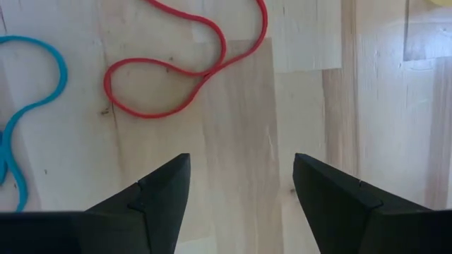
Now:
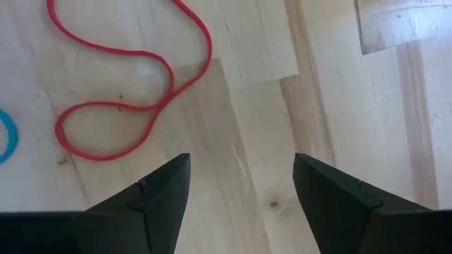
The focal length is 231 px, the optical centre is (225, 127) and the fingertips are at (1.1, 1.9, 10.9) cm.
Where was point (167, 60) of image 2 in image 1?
[223, 31]
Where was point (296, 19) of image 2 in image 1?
[348, 15]
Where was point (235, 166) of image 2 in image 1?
[266, 147]
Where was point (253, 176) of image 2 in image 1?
[280, 160]
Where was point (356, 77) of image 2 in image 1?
[393, 81]
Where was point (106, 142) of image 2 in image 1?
[150, 100]
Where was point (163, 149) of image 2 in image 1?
[202, 118]
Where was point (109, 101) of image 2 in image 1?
[159, 60]
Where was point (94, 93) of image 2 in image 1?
[147, 50]
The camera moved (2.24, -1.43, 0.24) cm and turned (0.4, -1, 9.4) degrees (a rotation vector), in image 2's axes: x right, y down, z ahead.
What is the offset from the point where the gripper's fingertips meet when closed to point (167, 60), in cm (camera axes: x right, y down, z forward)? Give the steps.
Match in image 1: (223, 31)
Lens distortion: small
With the camera's turn undone = (223, 31) rotated by (-0.4, 1, -9.4) degrees = (212, 34)
Disparity in x = 212 - 167 = 45 px
Pixels from centre = 212 - 225 = -13 px
Depth = (focal length · move right - pixels from centre · move ahead) / disparity = (231 · 2.24 - (-13) · 0.24) / 45 = (517.44 - (-3.12)) / 45 = 520.56 / 45 = 11.6 cm
Right of the camera = (x - centre x) · depth / focal length = (167 - 225) · 11.6 / 231 = -2.9 cm
Down from the camera = (y - centre y) · depth / focal length = (60 - 127) · 11.6 / 231 = -3.4 cm
Offset = (right, down, depth) - fingertips = (-2.9, -3.4, 11.6) - (1.1, 1.9, 10.9) = (-4.0, -5.3, 0.7) cm
Is that point where the fingertips would close? no
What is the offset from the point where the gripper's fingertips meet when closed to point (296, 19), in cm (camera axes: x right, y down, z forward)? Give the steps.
Match in image 1: (348, 15)
Lens distortion: small
With the camera's turn undone = (348, 15) rotated by (-0.4, 1, -9.4) degrees = (333, -3)
Disparity in x = 333 - 296 = 37 px
Pixels from centre = 333 - 225 = 108 px
Depth = (focal length · move right - pixels from centre · move ahead) / disparity = (231 · 2.24 - 108 · 0.24) / 37 = (517.44 - 25.92) / 37 = 491.52 / 37 = 13.3 cm
Right of the camera = (x - centre x) · depth / focal length = (296 - 225) · 13.3 / 231 = 4.1 cm
Down from the camera = (y - centre y) · depth / focal length = (19 - 127) · 13.3 / 231 = -6.2 cm
Offset = (right, down, depth) - fingertips = (4.1, -6.2, 13.3) - (1.1, 1.9, 10.9) = (3.0, -8.1, 2.4) cm
Is that point where the fingertips would close? no
